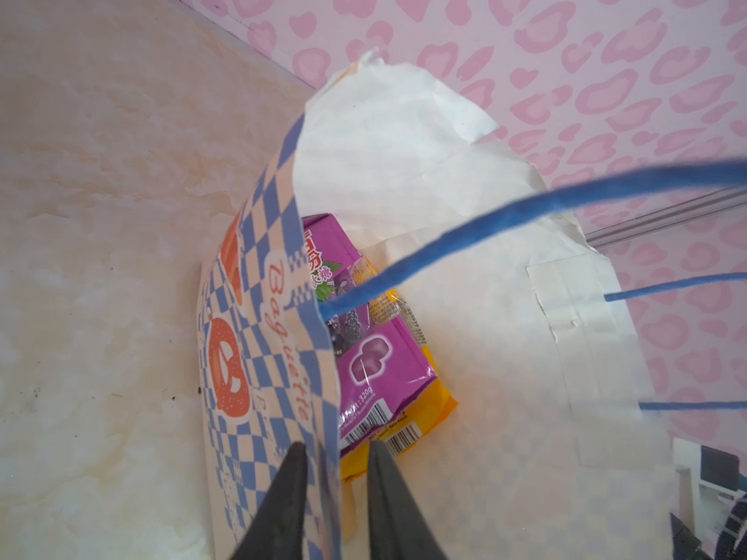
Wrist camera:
Prompt: Is the purple packet @ (386, 372) within a radius of 30 cm around the gripper fingertips?
Response: Yes.

